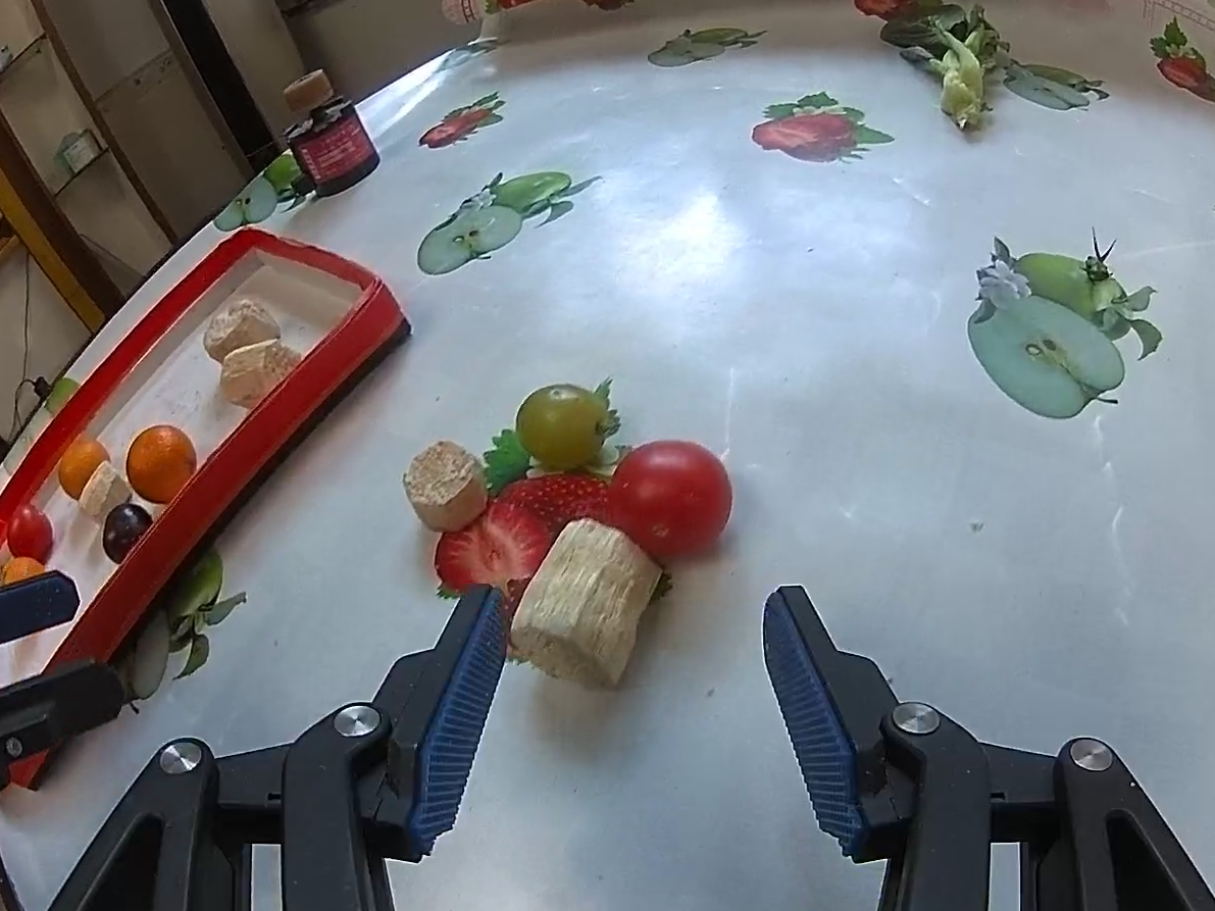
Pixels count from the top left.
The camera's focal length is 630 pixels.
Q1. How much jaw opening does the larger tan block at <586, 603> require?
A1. Roughly 1.1 inches.

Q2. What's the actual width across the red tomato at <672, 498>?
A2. Roughly 1.2 inches.

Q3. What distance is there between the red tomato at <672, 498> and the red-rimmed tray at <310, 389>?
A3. Roughly 6.3 inches.

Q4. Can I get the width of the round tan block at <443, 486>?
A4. Roughly 1.0 inches.

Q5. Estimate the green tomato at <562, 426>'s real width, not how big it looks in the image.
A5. Roughly 1.1 inches.

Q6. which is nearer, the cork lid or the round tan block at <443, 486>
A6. The round tan block.

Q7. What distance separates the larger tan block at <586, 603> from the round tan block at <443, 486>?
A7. Roughly 2.6 inches.

